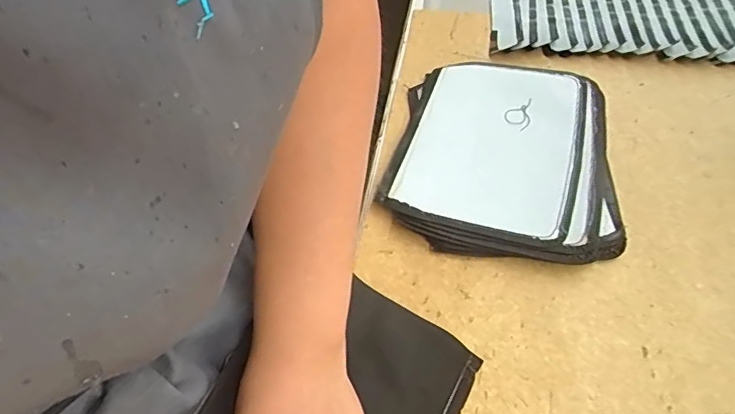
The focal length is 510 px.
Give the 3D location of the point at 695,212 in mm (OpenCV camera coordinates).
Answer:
(261, 4, 403)

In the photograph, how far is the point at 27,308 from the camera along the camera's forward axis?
0.123 m

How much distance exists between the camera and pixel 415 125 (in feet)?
1.597

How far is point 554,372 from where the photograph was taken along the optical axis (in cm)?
33.5

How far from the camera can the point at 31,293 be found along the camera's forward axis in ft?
0.405

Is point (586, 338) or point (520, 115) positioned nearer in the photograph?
point (586, 338)

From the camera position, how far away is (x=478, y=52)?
22.30 inches

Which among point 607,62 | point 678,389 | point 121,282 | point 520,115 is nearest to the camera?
point 121,282

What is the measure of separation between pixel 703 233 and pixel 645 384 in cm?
13.9

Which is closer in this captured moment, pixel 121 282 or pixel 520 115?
pixel 121 282

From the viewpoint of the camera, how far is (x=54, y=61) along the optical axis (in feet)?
0.380

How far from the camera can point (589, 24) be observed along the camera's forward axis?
0.592 metres

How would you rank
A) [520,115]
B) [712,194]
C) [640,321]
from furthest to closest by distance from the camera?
1. [520,115]
2. [712,194]
3. [640,321]

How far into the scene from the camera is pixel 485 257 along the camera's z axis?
1.285ft

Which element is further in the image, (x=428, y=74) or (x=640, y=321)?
(x=428, y=74)

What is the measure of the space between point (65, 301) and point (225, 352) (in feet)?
0.549

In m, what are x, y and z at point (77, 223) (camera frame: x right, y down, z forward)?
(-0.077, 0.004, 0.134)

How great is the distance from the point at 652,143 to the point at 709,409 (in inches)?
9.27

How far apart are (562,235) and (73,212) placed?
0.339 metres

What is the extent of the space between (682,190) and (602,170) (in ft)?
0.210

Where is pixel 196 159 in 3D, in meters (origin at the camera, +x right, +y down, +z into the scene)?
(-0.053, -0.015, 0.157)

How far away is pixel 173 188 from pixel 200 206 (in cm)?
1.2

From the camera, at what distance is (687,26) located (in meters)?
0.567
